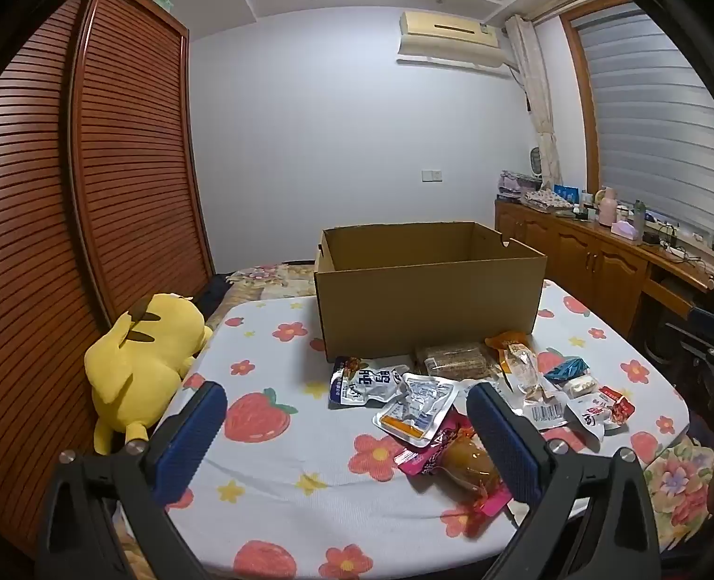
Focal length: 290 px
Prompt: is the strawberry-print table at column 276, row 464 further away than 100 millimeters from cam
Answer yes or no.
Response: Yes.

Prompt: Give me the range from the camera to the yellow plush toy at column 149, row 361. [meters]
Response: 0.507 meters.

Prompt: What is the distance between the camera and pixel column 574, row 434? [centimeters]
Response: 20.0 centimeters.

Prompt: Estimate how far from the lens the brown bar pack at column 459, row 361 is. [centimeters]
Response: 30.7 centimeters.

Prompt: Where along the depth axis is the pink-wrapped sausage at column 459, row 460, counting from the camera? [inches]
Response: 7.1 inches.

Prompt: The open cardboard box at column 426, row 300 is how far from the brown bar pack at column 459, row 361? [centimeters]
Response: 8.0 centimeters.

